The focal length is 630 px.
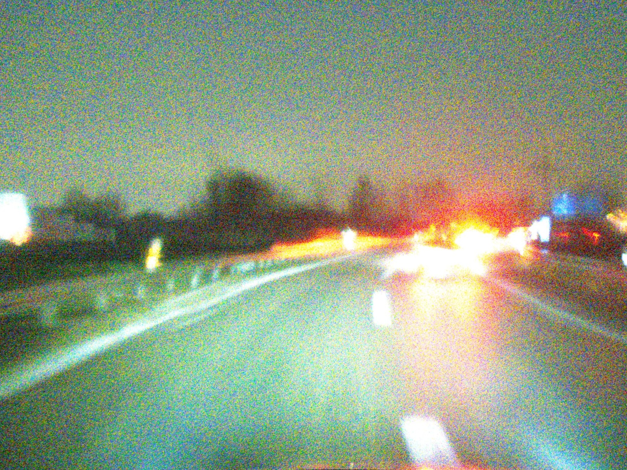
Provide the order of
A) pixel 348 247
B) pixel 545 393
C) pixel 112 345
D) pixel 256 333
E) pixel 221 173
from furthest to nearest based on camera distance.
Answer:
1. pixel 221 173
2. pixel 348 247
3. pixel 256 333
4. pixel 112 345
5. pixel 545 393

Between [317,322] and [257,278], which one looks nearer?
[317,322]

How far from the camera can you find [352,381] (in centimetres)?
678

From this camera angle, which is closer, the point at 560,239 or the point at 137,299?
the point at 137,299

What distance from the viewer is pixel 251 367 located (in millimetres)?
7416

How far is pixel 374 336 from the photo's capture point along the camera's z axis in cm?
1009

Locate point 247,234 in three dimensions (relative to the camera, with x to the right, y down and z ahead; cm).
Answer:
(-396, -2, 3797)

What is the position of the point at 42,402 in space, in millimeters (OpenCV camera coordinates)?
(-2438, 1436, 5805)

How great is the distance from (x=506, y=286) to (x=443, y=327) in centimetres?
1085

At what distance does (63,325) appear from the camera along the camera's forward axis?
9.91m

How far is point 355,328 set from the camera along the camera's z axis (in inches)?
419

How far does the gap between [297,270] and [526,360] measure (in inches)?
740

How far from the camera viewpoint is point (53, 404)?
572 centimetres

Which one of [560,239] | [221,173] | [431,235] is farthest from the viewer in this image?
[560,239]

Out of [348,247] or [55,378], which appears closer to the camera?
[55,378]

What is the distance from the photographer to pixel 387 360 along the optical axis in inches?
316

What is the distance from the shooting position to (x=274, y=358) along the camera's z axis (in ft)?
26.4

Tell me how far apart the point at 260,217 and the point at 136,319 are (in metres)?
27.7

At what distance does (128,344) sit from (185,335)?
2.96ft

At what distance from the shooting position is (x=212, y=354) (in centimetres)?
816

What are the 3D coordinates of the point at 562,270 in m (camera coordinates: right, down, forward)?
(10.41, 1.41, 26.06)

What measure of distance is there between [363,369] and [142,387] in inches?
99.0

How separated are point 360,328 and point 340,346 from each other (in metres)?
1.76
